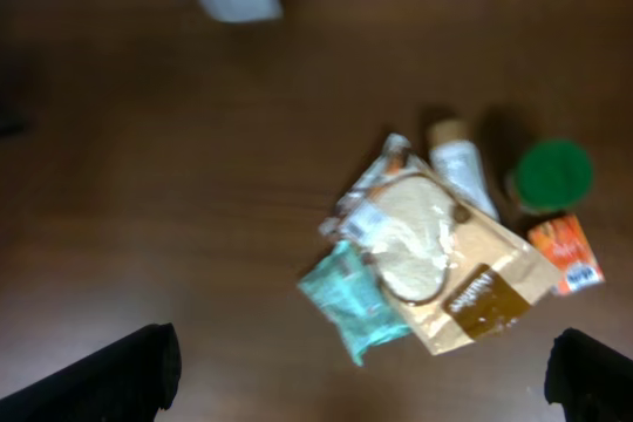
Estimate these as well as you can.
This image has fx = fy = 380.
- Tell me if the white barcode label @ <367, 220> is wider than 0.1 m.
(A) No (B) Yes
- (A)
